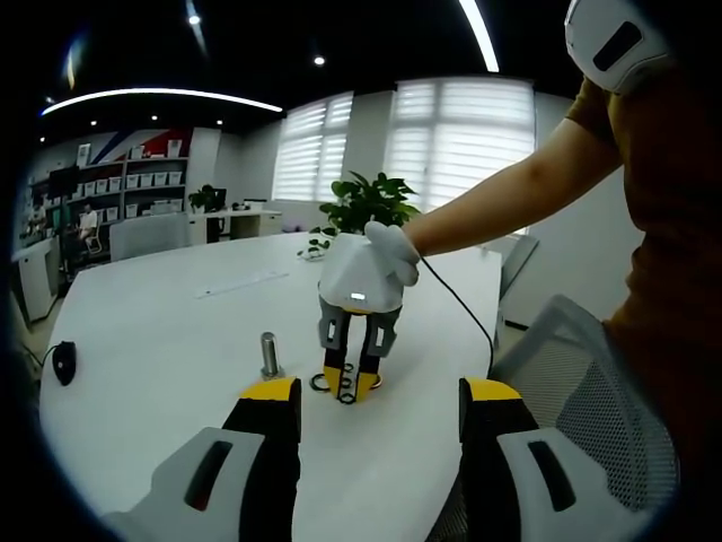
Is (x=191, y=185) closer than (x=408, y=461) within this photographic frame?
No

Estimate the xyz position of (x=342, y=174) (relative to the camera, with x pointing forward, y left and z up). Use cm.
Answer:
(288.4, 40.7, 131.7)

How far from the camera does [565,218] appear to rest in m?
1.590

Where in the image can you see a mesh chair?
[587,383]

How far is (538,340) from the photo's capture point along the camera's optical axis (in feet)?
0.941

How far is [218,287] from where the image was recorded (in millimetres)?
504

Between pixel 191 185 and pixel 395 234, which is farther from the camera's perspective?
pixel 191 185

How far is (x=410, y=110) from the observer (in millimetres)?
2264

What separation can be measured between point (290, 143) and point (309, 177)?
0.890 metres

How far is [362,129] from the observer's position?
260.1cm

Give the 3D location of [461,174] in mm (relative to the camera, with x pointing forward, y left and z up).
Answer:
(2139, -888, 1024)

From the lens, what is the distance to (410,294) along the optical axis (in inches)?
25.33

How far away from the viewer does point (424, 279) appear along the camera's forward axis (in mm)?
789

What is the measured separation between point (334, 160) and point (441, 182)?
1.576 meters

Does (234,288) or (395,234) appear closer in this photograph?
(395,234)

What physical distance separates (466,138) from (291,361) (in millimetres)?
2524

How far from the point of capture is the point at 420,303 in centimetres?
58.6

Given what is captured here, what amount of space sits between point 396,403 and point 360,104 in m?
3.322
